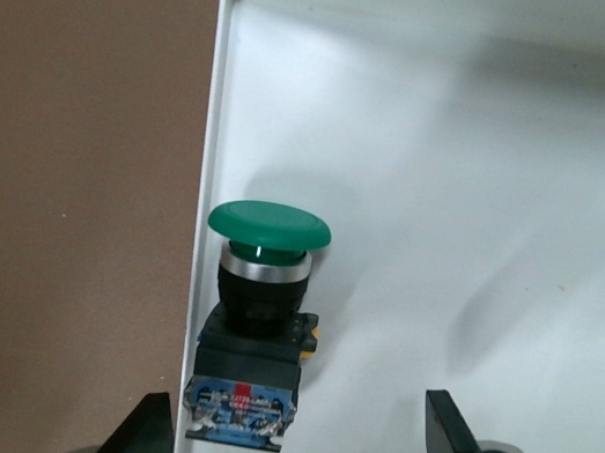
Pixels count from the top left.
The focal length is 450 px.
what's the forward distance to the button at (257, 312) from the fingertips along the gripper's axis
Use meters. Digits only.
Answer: 0.021
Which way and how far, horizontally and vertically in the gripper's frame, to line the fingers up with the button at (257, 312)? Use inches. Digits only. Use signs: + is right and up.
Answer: -0.7, 1.1
